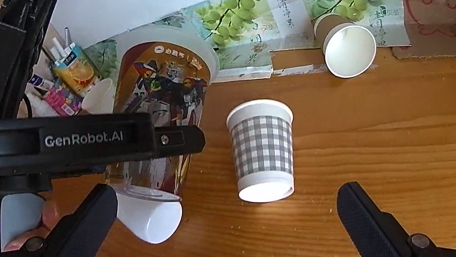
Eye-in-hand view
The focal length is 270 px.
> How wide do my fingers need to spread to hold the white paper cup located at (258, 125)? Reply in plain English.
To grasp the white paper cup located at (258, 125), the gripper must open about 5.6 centimeters.
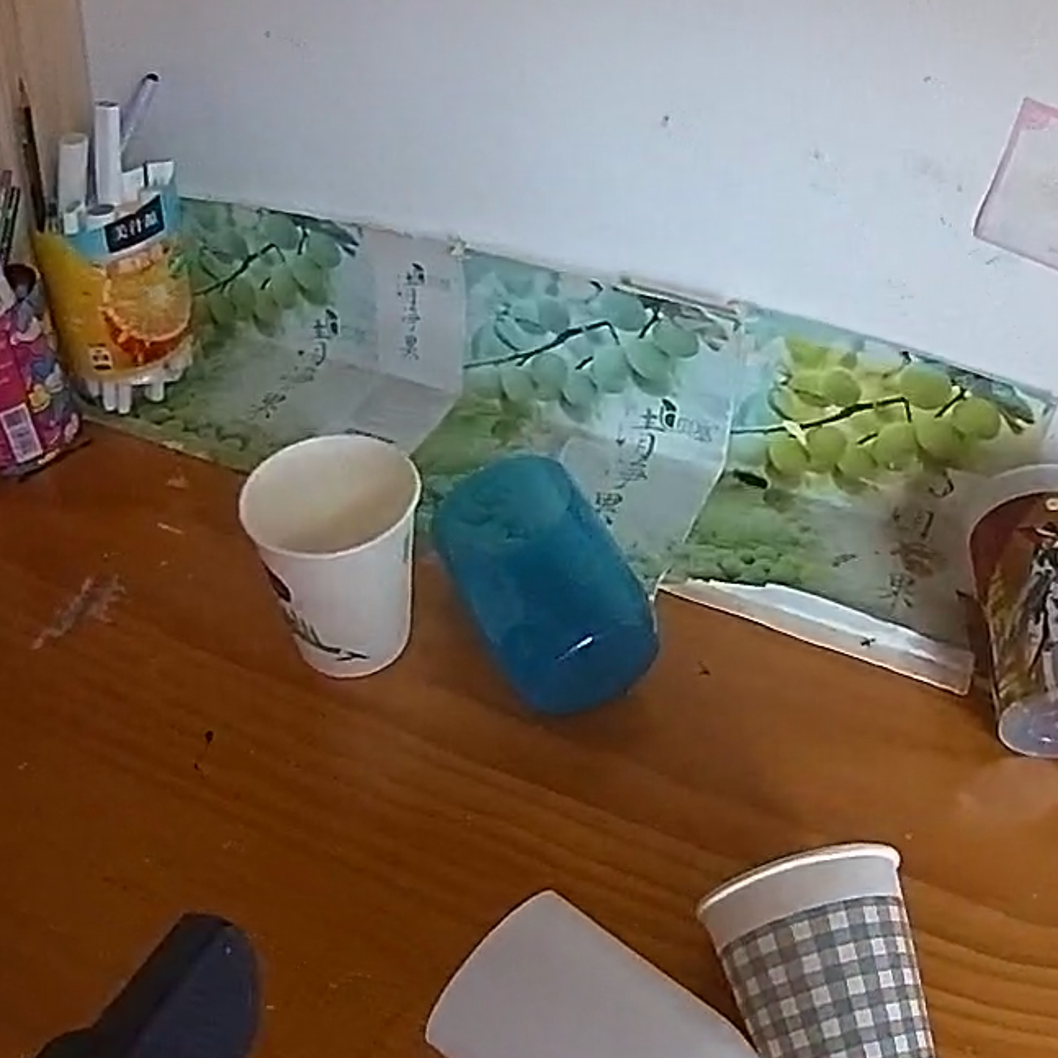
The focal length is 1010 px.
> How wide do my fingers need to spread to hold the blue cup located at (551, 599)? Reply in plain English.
To grasp the blue cup located at (551, 599), the gripper must open about 6.6 centimeters.
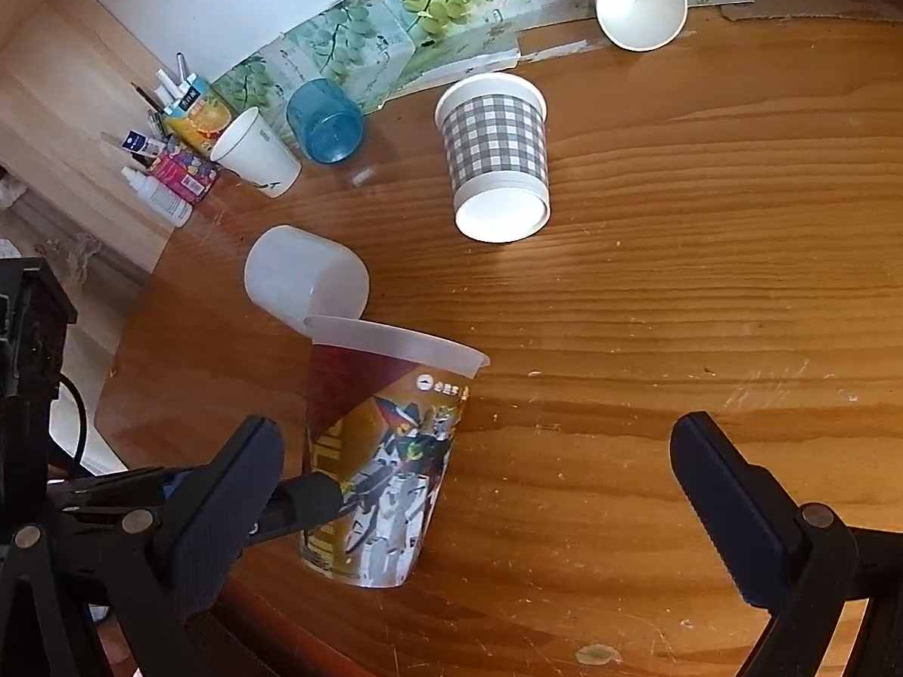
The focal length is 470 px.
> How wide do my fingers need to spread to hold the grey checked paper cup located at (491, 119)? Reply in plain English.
To grasp the grey checked paper cup located at (491, 119), the gripper must open about 5.5 centimeters.
